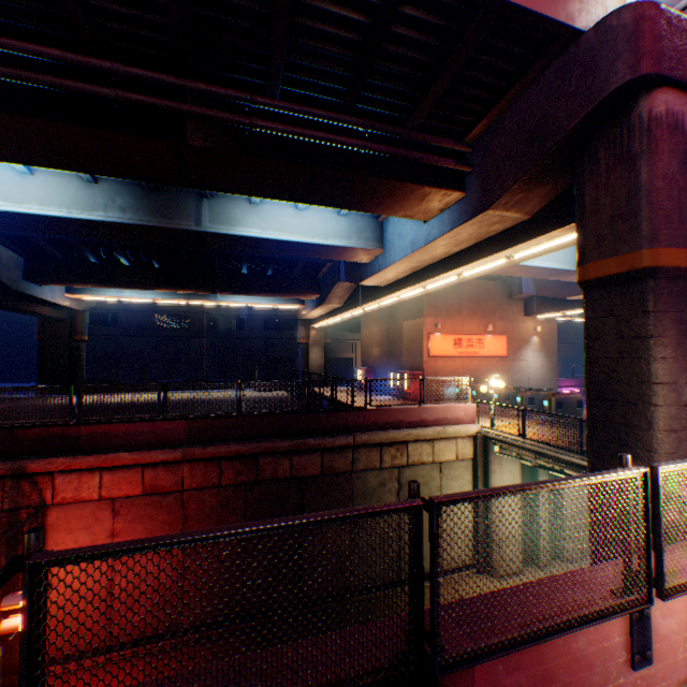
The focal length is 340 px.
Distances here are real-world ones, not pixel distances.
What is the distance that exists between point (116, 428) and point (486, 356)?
22943 millimetres

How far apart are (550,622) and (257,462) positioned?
11.0 meters

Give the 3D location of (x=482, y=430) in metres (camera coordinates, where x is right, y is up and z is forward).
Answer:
(6.06, -3.81, 14.97)

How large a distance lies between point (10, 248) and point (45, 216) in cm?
1139

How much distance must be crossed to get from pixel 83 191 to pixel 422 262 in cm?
1214

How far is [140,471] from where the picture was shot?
1119cm

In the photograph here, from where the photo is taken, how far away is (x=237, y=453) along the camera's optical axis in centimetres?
1198

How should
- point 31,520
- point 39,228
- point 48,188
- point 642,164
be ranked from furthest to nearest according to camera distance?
1. point 39,228
2. point 48,188
3. point 31,520
4. point 642,164

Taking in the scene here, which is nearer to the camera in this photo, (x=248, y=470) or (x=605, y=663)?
(x=605, y=663)

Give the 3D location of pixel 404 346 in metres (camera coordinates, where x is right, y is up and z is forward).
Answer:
(4.69, -0.21, 26.58)

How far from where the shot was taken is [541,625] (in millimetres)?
2654

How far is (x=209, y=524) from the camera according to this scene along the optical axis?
1182 centimetres

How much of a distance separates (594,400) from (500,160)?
5904 millimetres

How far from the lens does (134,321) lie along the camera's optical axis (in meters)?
40.2

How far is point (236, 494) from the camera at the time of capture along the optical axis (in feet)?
39.8

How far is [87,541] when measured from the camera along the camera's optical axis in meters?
10.7

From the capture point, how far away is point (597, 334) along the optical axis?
22.2 feet

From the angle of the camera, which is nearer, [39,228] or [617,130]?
[617,130]

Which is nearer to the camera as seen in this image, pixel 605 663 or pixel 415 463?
pixel 605 663

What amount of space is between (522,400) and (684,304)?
14.2m

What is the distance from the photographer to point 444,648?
2.63 metres

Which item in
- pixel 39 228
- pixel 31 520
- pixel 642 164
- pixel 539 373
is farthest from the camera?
pixel 539 373

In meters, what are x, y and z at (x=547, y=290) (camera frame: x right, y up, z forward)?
(13.74, 3.57, 23.08)
